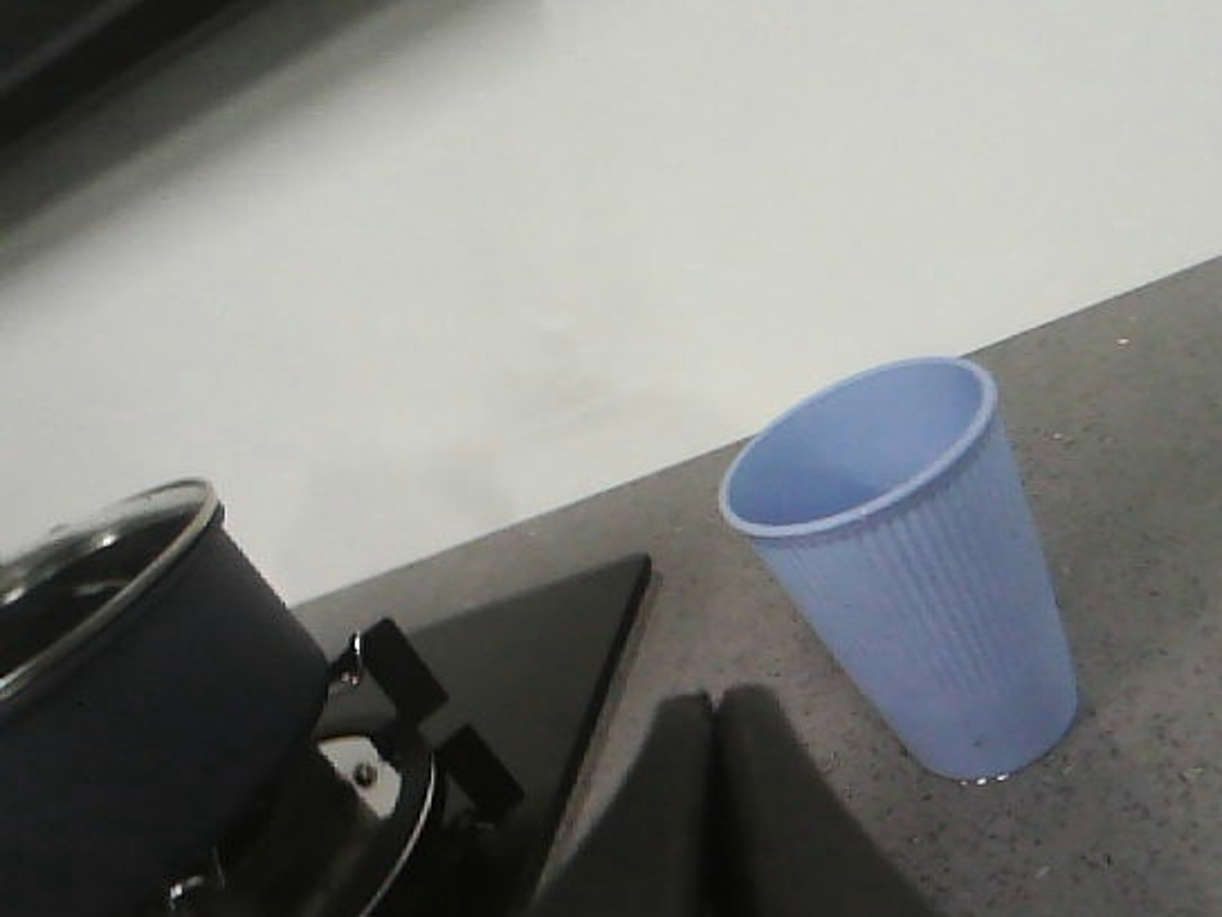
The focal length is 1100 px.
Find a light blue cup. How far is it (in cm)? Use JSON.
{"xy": [877, 580], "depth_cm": 27.7}
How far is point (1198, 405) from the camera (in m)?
0.43
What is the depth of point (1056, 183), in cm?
53.3
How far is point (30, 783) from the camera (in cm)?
33.6
